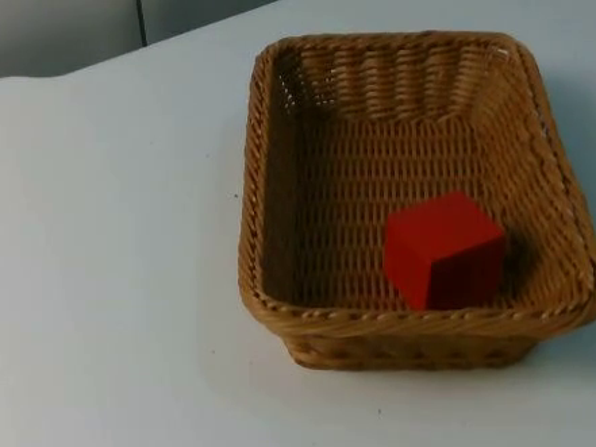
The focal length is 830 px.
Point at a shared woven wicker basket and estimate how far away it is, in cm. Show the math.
Pixel: (258, 200)
Edge pixels: (243, 200), (585, 200)
Size in the image = 585 - 243 = 342 px
Physical size ≈ 20.2 cm
Depth = focal length · physical size / size in the image = 830 · 20.2 / 342 = 49.0 cm
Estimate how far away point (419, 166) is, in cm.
60.7
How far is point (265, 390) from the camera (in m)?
0.492
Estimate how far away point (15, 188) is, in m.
0.633
